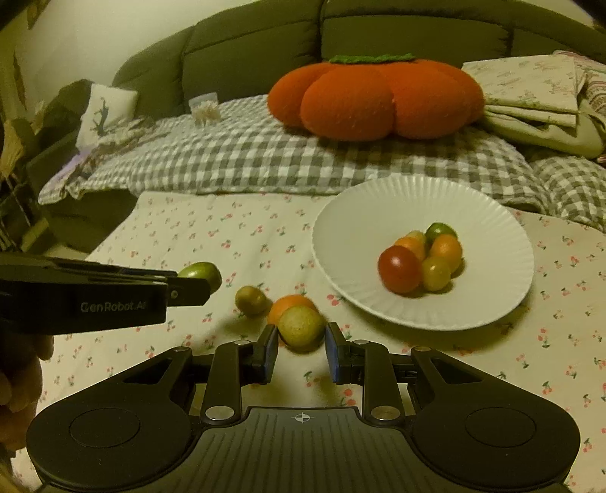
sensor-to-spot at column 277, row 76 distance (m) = 0.757
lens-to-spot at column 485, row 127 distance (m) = 0.403
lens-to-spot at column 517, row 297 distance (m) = 0.167
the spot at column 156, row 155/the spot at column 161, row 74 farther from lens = spot at column 161, row 74
